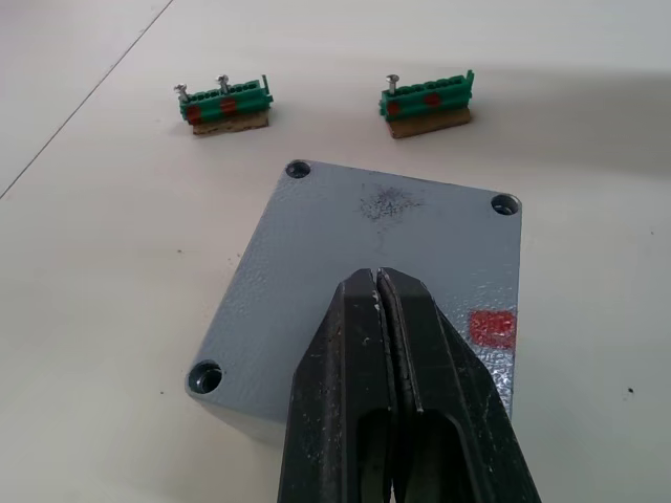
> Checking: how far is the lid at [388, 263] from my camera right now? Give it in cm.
About 10.9 cm from the camera.
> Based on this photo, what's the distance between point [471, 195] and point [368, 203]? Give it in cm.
approx 3.0 cm
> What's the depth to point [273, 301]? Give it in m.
Its depth is about 0.104 m.
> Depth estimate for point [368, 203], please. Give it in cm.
The depth is 12.1 cm.
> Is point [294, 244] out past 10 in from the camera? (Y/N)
N.
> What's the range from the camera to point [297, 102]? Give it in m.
Looks like 0.243 m.
